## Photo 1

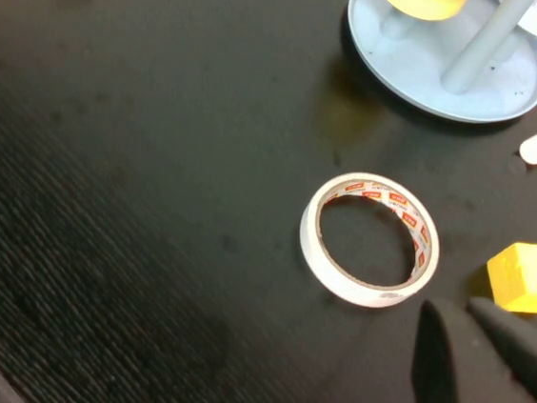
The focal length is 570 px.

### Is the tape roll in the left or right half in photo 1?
right

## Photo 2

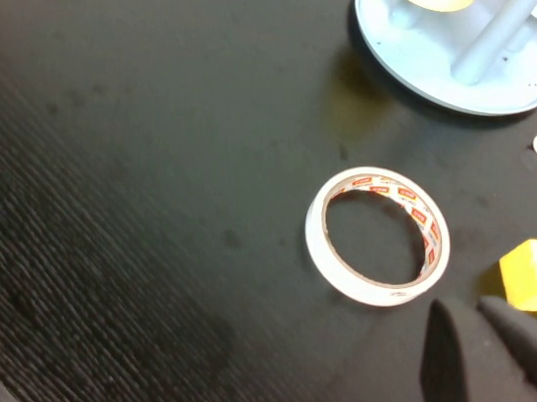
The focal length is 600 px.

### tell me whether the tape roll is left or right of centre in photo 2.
right

